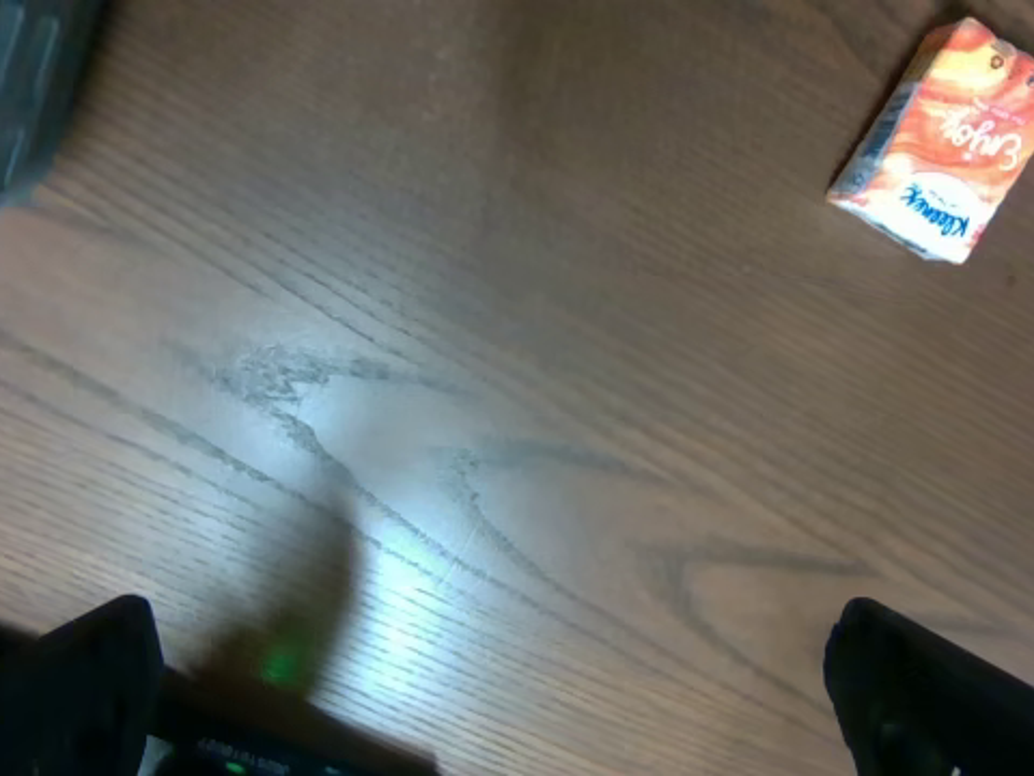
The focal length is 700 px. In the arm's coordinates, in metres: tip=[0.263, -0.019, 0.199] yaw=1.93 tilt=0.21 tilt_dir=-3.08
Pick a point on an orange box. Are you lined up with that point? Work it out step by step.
Orange box: pixel (976, 104)
Where the gripper would land: (458, 338)
Gap right in the picture ~ 0.187 m
Gap up in the picture ~ 0.095 m
Picture right, in the arm's axes = (cos(yaw), sin(yaw)) = (cos(1.93), sin(1.93)) = (-0.352, 0.936)
Picture up, in the arm's axes = (-sin(yaw), cos(yaw)) = (-0.936, -0.352)
Move = gap right * picture right + gap up * picture up = 0.187 * (-0.352, 0.936) + 0.095 * (-0.936, -0.352) = (-0.155, 0.142) m
Target = tip + move = (0.263, -0.019) + (-0.155, 0.142) = (0.108, 0.123) m
Distance to move = sqrt((-0.155)**2 + 0.142**2) = 0.210 m
Lined up (within 0.02 m)? 0.210 >= 0.02, so no
